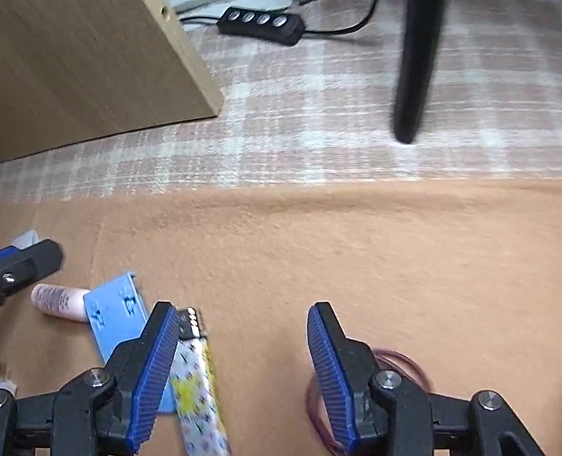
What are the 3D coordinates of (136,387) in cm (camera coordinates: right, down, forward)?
(-3.3, 3.8, 7.1)

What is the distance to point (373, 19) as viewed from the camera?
0.644 feet

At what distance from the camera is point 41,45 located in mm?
161

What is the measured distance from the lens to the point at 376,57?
18.8 centimetres

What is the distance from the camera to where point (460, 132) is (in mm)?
160

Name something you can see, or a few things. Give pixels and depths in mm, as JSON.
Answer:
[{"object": "patterned lighter", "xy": [198, 401], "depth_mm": 149}]

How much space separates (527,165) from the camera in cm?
14.2

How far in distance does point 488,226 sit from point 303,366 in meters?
0.104

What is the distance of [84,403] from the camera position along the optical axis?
61 mm

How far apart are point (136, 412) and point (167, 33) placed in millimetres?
171

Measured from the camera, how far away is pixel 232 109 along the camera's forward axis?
0.209m

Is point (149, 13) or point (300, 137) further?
point (300, 137)

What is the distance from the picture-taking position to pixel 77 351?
0.190 metres

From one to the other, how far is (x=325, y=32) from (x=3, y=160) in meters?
0.356

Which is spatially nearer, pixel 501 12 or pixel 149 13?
pixel 149 13

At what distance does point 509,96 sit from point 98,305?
0.835ft

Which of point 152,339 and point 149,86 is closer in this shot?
point 152,339

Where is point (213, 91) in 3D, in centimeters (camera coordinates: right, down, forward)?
(-4.0, -8.4, 20.2)
